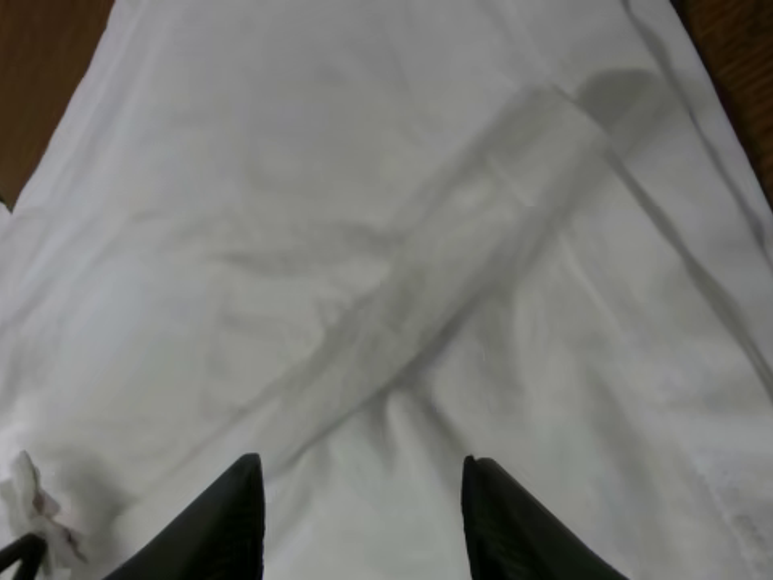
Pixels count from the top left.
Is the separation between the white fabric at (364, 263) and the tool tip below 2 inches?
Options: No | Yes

No

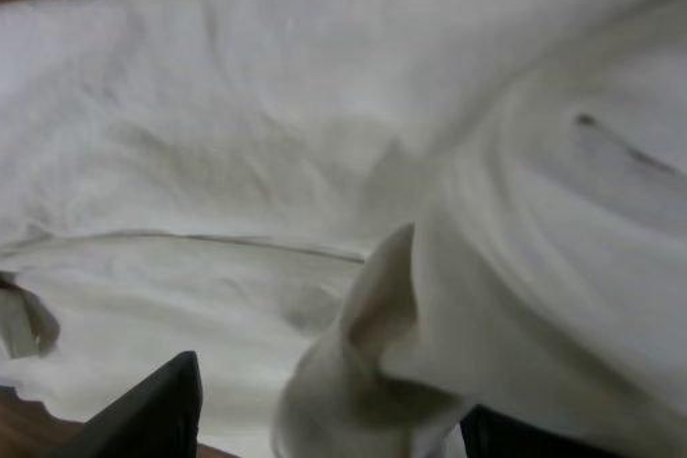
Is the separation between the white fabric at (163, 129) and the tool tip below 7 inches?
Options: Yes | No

Yes

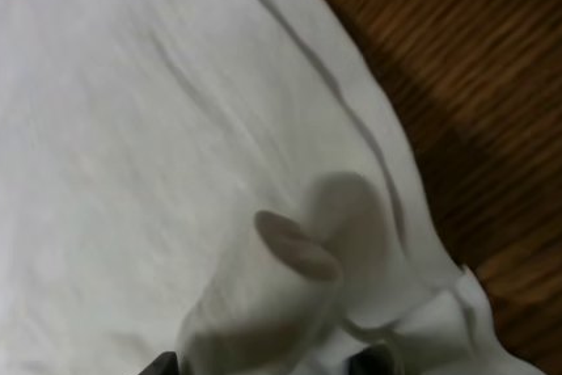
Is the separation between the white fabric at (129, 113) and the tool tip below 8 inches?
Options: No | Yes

Yes

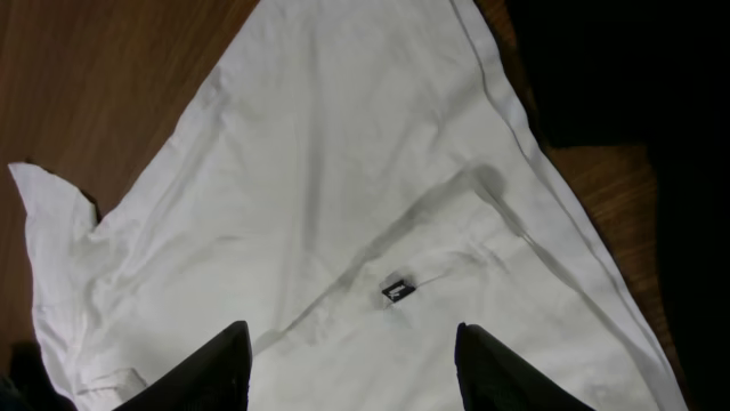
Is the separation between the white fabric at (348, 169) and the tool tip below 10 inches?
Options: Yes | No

Yes

